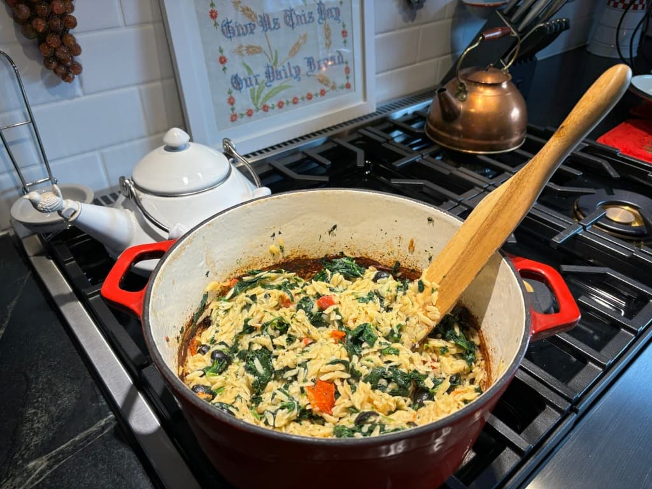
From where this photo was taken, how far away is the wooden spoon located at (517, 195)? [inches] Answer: 21.8
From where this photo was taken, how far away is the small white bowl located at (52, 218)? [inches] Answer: 27.7
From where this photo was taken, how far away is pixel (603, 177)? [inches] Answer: 34.5
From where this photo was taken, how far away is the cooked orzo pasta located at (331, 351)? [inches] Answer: 22.6
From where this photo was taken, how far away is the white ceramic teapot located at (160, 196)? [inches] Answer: 27.0
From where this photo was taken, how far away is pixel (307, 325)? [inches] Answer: 23.6
